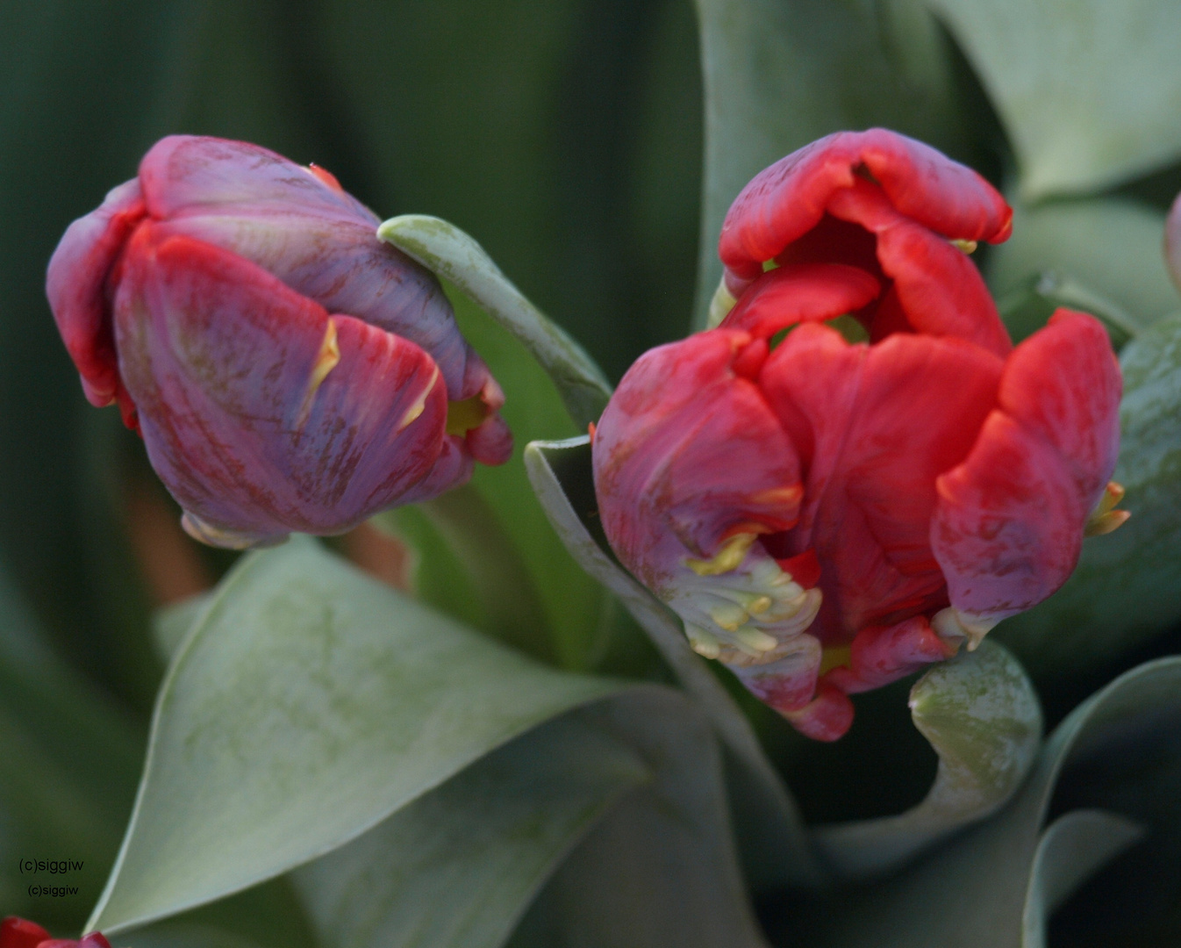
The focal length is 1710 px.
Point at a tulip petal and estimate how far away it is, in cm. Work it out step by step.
Position in the image: (304, 241)
Endpoints: (153, 147), (489, 376)
Span in the image = sqrt((489 - 153)**2 + (376 - 147)**2) = 407 px
Actual span ~ 5.6 cm
Distance from the camera = focal length * actual span / span in the image = 1710 * 5.6 / 407 = 23.5 cm
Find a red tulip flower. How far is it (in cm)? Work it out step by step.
Position in the image: (859, 436)
Endpoints: (774, 706), (944, 157)
Span in the image = sqrt((944 - 774)**2 + (706 - 157)**2) = 575 px
Actual span ~ 7.4 cm
Distance from the camera = focal length * actual span / span in the image = 1710 * 7.4 / 575 = 22.0 cm
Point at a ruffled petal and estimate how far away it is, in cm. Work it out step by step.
Position in the image: (269, 395)
Endpoints: (118, 290), (409, 490)
Span in the image = sqrt((409 - 118)**2 + (490 - 290)**2) = 353 px
Actual span ~ 4.7 cm
Distance from the camera = focal length * actual span / span in the image = 1710 * 4.7 / 353 = 22.8 cm
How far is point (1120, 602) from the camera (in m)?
0.306
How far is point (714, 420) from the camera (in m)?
0.214
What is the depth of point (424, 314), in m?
0.247
